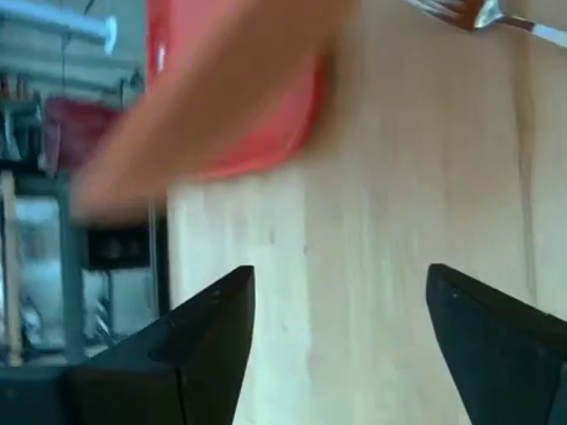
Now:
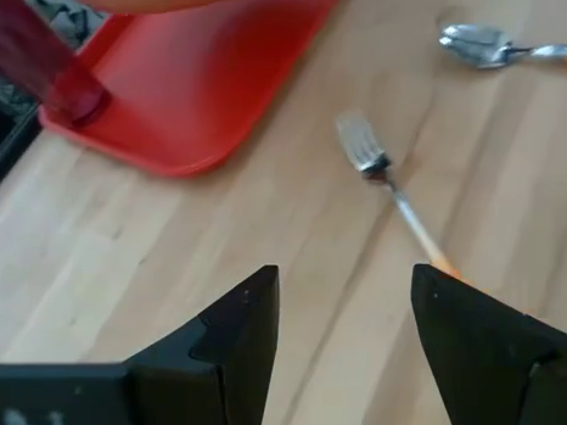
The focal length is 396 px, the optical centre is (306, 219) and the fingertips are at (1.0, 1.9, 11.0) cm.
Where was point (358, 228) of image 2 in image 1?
[495, 92]
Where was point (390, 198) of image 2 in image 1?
[515, 32]
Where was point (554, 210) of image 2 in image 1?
out of view
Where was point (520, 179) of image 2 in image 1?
out of view
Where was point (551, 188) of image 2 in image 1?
out of view
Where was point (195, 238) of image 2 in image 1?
[336, 203]
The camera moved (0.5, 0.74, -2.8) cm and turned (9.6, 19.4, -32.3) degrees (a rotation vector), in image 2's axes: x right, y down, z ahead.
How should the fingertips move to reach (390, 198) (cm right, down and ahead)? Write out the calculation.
In image 1: (515, 32)
Lens distortion: small, but the parallax is too slight for a reliable depth
Depth by eye ≈ 30.3 cm
Right of the camera = (x - centre x) * depth / focal length = (390 - 306) * 30.3 / 396 = 6.4 cm
Down from the camera = (y - centre y) * depth / focal length = (198 - 219) * 30.3 / 396 = -1.6 cm
Offset = (right, down, depth) - fingertips = (6.4, -1.6, 30.3) - (1.0, 1.9, 11.0) = (5.4, -3.5, 19.3) cm
Is that point where the fingertips would close? no
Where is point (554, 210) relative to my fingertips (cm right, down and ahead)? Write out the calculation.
In image 1: out of view, so can't triangulate
Depth by eye ≈ 25.7 cm
Right of the camera ≈ 16.3 cm
Down from the camera ≈ -0.6 cm
Offset = (right, down, depth) - fingertips = (16.3, -0.6, 25.7) - (1.0, 1.9, 11.0) = (15.3, -2.5, 14.7) cm
Is that point where the fingertips would close? no
